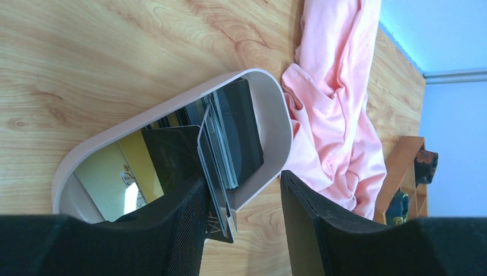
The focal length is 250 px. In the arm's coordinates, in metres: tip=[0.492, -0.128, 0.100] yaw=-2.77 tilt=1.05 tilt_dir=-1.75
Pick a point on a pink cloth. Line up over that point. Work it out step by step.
Pink cloth: pixel (335, 161)
Spot straight below the gripper: (180, 157)
Gap right in the image ≈ 0.223 m
Gap up in the image ≈ -0.016 m
Image right, in the arm's axes = (cos(yaw), sin(yaw)) = (cos(-2.77), sin(-2.77)) = (-0.932, -0.363)
Image up, in the arm's axes = (-sin(yaw), cos(yaw)) = (0.363, -0.932)
Move = gap right × image right + gap up × image up = 0.223 × (-0.932, -0.363) + (-0.016) × (0.363, -0.932) = (-0.214, -0.066) m
Target = tip + move = (0.492, -0.128) + (-0.214, -0.066) = (0.278, -0.194) m
Distance to move = √((-0.214)² + (-0.066)²) = 0.224 m
Already lined up (within 0.02 m)? 0.224 ≥ 0.02, so no
